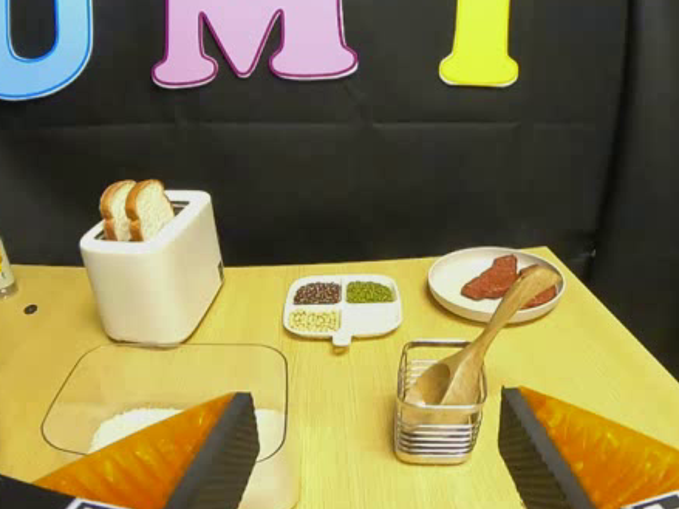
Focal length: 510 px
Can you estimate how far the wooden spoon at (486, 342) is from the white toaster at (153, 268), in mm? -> About 379 millimeters.
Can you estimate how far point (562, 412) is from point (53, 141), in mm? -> About 897 millimeters.
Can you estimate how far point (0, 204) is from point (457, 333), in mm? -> About 842 millimeters.
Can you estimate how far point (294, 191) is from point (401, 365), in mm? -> About 508 millimeters.
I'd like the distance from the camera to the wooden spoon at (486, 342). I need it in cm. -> About 40.7 centimeters.
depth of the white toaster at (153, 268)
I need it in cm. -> About 55.8 centimeters.
